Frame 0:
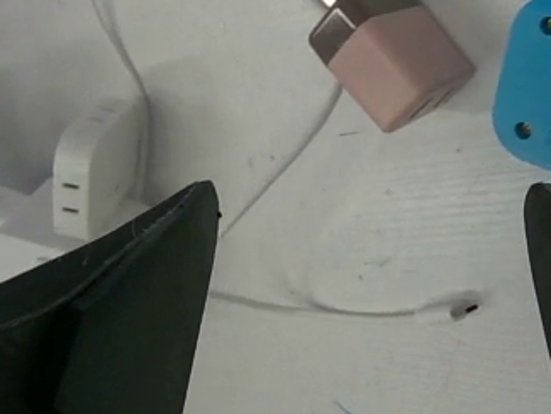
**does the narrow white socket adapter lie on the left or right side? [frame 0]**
Left.

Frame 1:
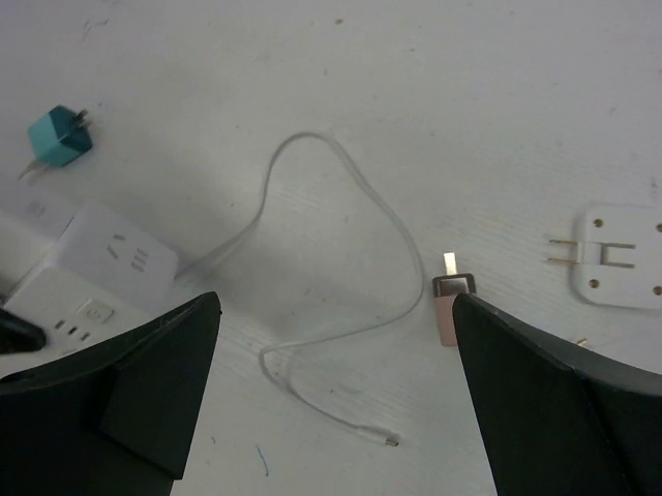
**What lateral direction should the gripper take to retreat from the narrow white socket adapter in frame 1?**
Left.

